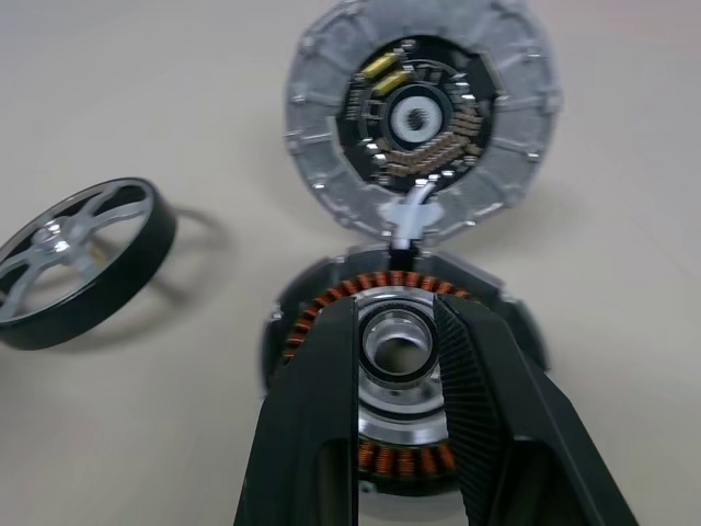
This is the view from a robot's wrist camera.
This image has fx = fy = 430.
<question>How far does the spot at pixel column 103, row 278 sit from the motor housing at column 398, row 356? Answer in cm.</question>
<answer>Approximately 10.3 cm.</answer>
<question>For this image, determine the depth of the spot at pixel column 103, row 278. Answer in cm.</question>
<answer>Approximately 14.5 cm.</answer>
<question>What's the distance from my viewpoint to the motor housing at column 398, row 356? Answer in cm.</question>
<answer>Approximately 14.1 cm.</answer>
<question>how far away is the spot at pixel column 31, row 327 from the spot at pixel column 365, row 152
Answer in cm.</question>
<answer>Approximately 12.6 cm.</answer>
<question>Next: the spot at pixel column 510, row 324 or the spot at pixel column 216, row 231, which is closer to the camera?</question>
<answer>The spot at pixel column 510, row 324.</answer>
